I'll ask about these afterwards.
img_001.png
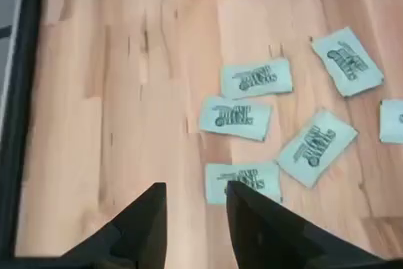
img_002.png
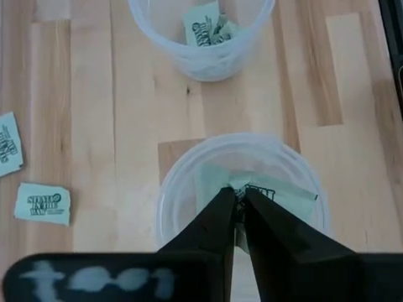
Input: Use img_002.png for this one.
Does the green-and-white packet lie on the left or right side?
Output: Left.
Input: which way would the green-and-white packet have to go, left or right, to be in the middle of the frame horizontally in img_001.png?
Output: Left.
